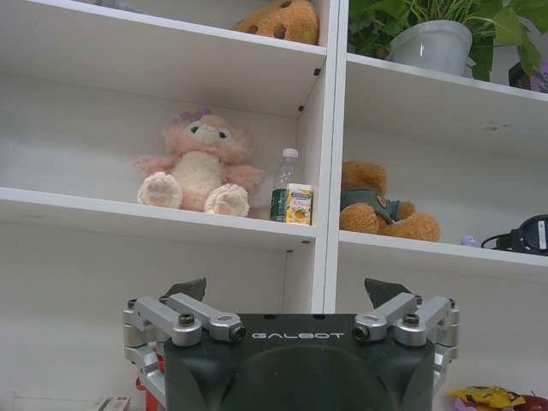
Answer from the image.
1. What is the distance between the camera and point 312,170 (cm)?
Roughly 61.7 centimeters.
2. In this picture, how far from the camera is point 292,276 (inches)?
It's about 26.9 inches away.
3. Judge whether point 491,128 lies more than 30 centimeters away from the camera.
yes
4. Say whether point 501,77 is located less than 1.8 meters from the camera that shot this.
yes
